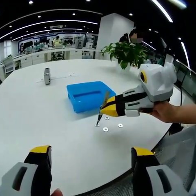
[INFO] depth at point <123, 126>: 27 cm
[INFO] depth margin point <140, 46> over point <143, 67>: 41 cm
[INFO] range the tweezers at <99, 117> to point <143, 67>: 18 cm
